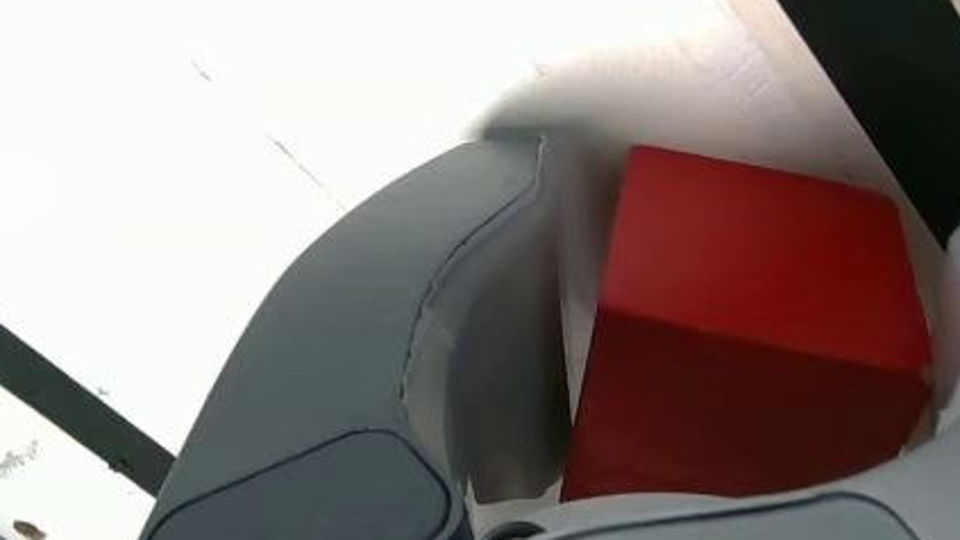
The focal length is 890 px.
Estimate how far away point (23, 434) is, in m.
0.21
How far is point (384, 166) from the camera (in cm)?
14.7
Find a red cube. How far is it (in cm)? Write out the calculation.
Pixel: (759, 352)
Edges: (597, 320), (929, 384)
Span in the image = √((929 - 597)² + (384 - 320)²) = 338 px
Real span ≈ 3.9 cm
Distance from the camera = focal length · real span / span in the image = 890 · 3.9 / 338 = 10.3 cm
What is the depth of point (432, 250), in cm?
9.5
